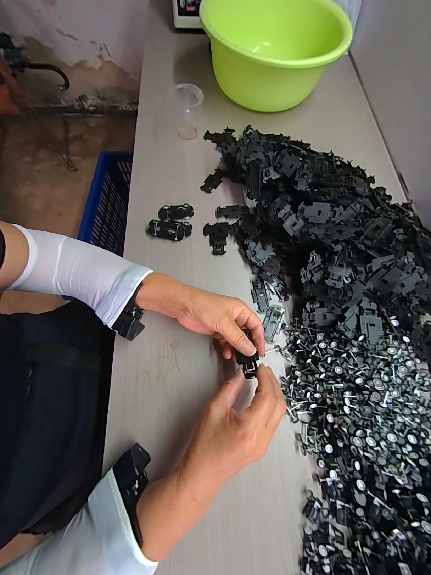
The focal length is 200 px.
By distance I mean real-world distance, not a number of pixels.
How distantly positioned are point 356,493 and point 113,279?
1.415ft

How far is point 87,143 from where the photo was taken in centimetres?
141.1

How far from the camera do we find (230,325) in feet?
0.860

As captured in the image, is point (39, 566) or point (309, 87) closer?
point (39, 566)

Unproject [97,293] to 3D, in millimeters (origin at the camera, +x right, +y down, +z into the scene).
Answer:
(-174, 9, 295)

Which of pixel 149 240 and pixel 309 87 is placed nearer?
pixel 149 240

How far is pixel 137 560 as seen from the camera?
0.624ft

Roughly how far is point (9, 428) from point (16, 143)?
1.920 m

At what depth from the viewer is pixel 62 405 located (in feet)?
0.996

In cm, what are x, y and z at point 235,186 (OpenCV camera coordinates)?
(4.1, -21.3, 42.1)

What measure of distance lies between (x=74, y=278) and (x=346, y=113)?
0.730 meters

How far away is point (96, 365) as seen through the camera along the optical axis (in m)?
0.365

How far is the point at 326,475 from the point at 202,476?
193mm

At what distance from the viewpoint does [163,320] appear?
0.329 m

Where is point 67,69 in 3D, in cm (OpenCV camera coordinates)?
(-96.5, -142.6, 130.8)

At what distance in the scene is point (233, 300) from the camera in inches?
11.38

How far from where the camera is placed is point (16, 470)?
0.247 metres

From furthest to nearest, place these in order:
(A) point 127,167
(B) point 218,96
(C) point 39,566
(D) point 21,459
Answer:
(A) point 127,167 > (B) point 218,96 > (D) point 21,459 > (C) point 39,566

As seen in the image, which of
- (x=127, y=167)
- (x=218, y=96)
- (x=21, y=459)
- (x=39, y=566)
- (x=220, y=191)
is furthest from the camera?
(x=127, y=167)

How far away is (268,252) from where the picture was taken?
0.364 metres

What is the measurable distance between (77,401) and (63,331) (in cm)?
11.9

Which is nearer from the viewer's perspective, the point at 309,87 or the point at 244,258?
the point at 244,258

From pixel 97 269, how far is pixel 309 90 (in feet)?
2.005
